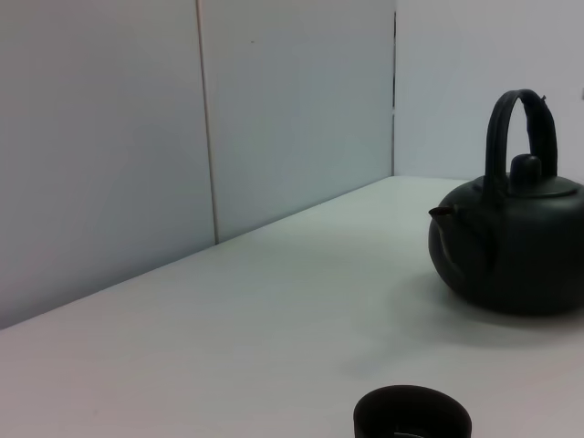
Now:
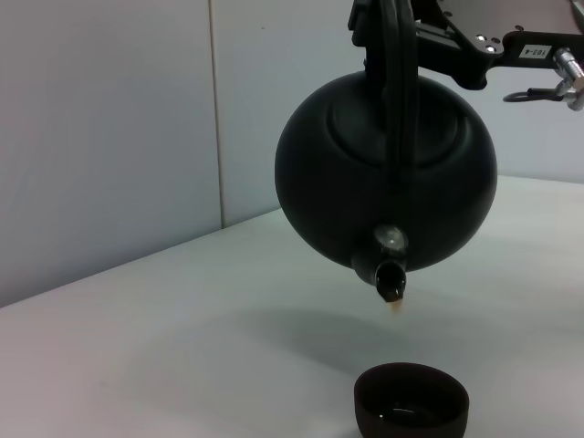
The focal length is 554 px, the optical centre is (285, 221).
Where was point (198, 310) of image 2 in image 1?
[195, 331]
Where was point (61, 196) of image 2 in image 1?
[52, 218]
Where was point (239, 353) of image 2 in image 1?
[238, 375]
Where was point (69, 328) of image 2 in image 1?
[63, 353]
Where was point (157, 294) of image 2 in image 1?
[153, 315]
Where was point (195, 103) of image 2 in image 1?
[187, 119]
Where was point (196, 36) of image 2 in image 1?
[186, 51]
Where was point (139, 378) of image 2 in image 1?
[136, 405]
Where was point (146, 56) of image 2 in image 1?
[136, 73]
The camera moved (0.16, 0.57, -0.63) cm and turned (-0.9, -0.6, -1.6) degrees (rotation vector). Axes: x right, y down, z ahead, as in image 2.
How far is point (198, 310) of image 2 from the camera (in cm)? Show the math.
Same point in image 1: (195, 331)
Lens distortion: small
Corrected for the turn = (195, 331) rotated by (0.9, 0.6, 1.6) degrees = (198, 319)
Parallax in y = 319 - 310 = 9 px, too small to triangulate
Depth by eye ≈ 41.7 cm
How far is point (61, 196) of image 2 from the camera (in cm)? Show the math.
Same point in image 1: (52, 218)
Lens distortion: small
Corrected for the turn = (52, 218) rotated by (0.9, 0.6, 1.6) degrees = (59, 203)
Parallax in y = 203 - 196 = 7 px, too small to triangulate
Depth by eye ≈ 46.8 cm
